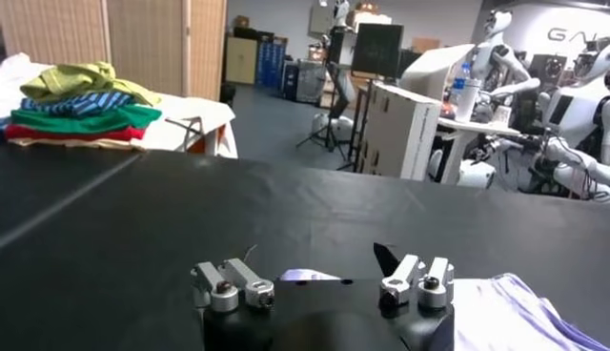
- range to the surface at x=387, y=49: 82.6in
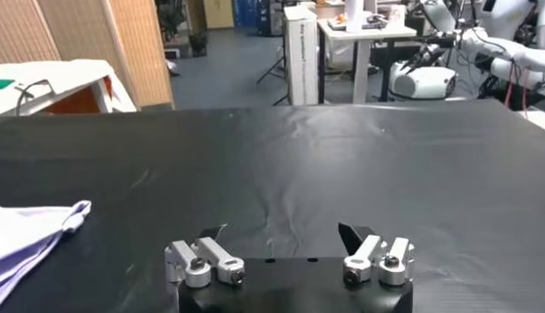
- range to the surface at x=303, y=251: 11.4in
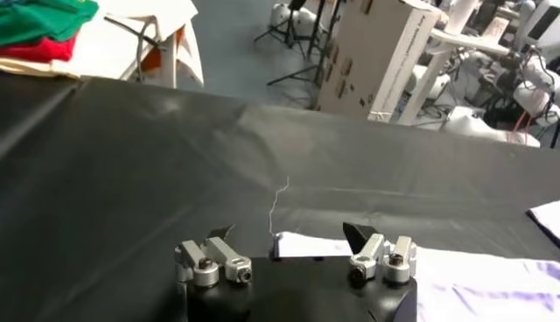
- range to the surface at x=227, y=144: 13.3in
